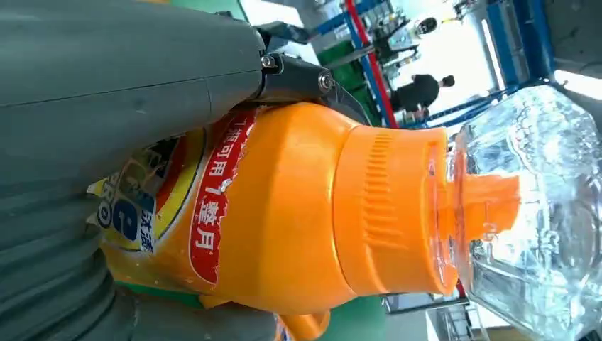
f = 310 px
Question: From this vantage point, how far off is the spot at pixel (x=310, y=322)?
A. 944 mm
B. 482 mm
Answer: B

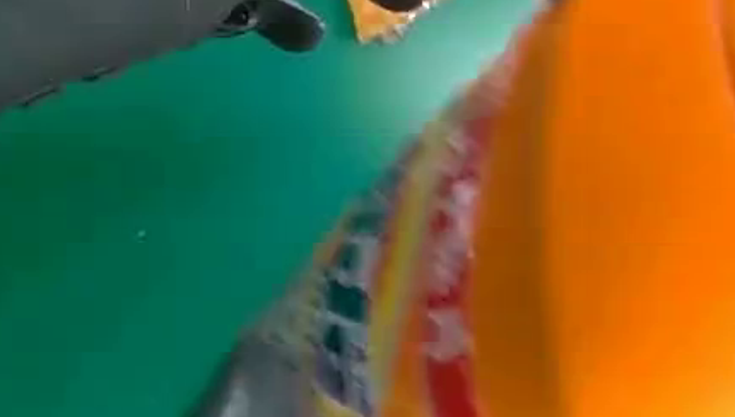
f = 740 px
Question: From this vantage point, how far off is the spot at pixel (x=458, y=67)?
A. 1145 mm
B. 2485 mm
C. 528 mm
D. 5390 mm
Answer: C

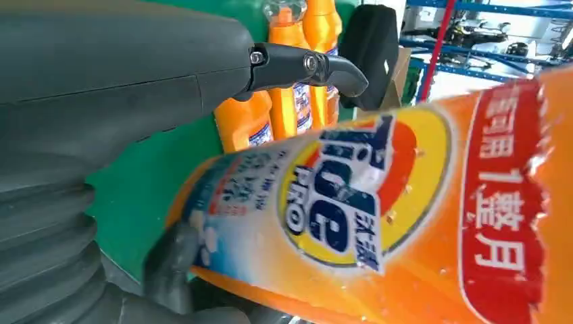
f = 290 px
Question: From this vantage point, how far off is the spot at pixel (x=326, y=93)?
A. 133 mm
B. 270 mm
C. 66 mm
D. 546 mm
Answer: D

